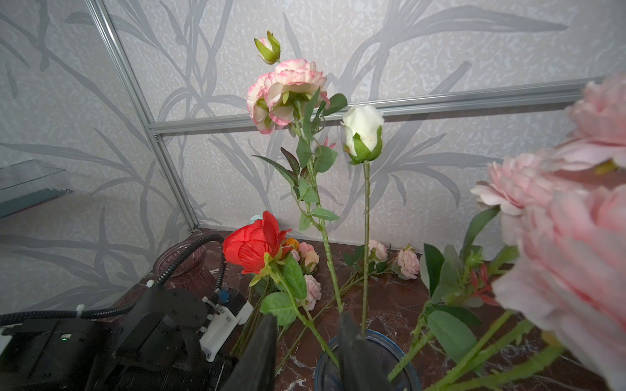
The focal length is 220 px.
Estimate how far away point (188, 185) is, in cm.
88.6
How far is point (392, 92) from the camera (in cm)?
50.0
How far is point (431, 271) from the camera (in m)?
0.167
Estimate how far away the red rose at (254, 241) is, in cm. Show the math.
Physical span ≈ 6.8 cm
Opposite edges: (235, 263), (275, 219)
Span in pixels = √((275 - 235)² + (263 - 219)²) = 59 px
Depth = focal length · physical span / span in pixels = 220 · 6.8 / 59 = 25.4 cm
